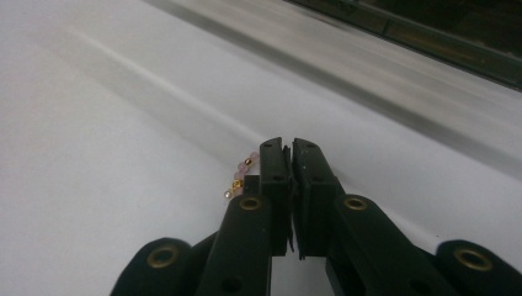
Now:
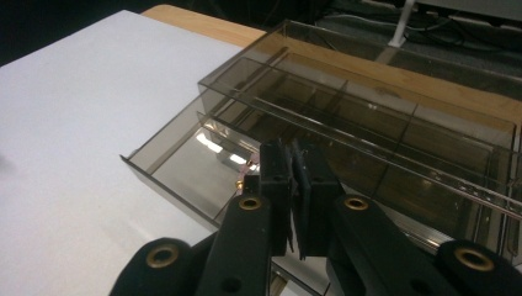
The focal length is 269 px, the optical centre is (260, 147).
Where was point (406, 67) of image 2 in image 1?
out of view
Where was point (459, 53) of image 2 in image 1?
out of view
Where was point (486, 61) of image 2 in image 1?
out of view
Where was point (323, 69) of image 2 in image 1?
out of view
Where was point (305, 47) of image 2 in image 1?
out of view
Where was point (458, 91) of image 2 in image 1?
out of view
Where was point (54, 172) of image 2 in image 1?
out of view
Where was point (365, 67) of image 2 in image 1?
out of view
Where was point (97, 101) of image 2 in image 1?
out of view
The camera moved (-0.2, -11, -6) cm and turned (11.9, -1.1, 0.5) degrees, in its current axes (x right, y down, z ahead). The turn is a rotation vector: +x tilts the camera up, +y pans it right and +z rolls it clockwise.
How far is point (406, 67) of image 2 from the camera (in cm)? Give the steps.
Match in image 1: out of view, so can't triangulate
Estimated depth ≈ 24.0 cm
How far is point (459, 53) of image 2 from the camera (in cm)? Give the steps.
Match in image 1: out of view, so can't triangulate
Estimated depth ≈ 143.5 cm
